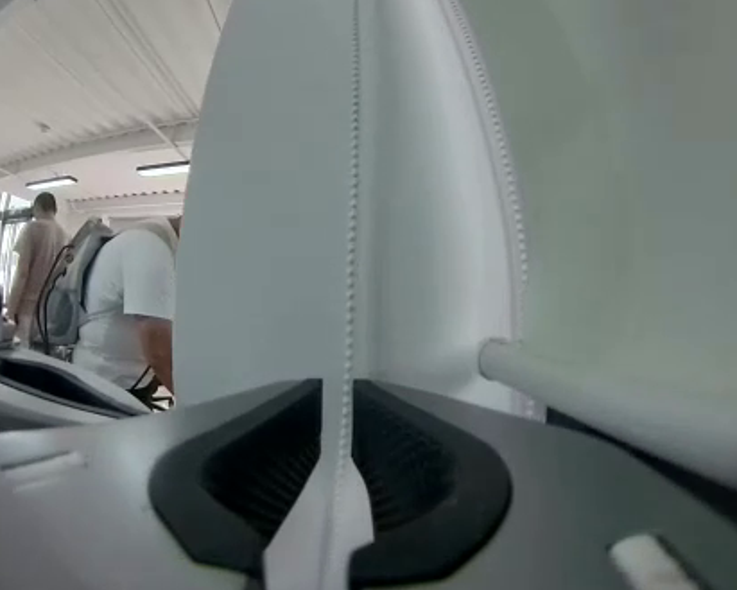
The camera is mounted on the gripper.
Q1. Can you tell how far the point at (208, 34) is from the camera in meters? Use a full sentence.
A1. The point at (208, 34) appears at a camera distance of 1.128 m.

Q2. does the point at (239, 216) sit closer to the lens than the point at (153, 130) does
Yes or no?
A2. Yes

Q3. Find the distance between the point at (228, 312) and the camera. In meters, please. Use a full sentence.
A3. The point at (228, 312) is at a depth of 0.141 m.

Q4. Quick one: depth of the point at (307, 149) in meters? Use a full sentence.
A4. The estimated depth of the point at (307, 149) from the camera is 0.139 m.

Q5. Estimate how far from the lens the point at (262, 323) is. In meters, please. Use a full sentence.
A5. Looking through the camera, the point at (262, 323) is about 0.141 m away.

